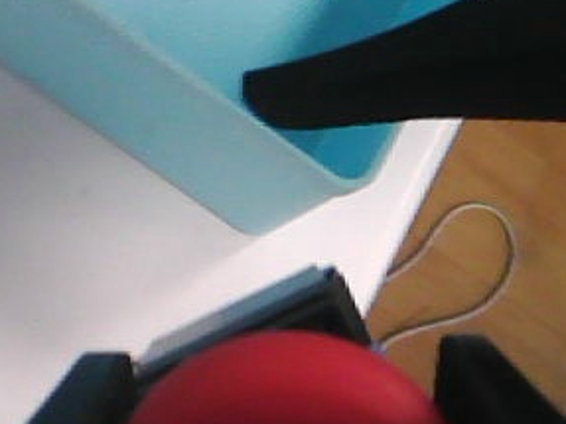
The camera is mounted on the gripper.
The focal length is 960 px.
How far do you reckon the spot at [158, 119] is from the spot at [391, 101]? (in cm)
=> 22.3 cm
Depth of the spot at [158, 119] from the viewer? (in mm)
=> 388 mm
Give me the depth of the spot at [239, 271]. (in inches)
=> 17.2 in
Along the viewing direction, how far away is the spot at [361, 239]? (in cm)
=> 46.1 cm
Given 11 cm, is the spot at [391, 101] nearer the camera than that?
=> no
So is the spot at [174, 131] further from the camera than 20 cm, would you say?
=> yes
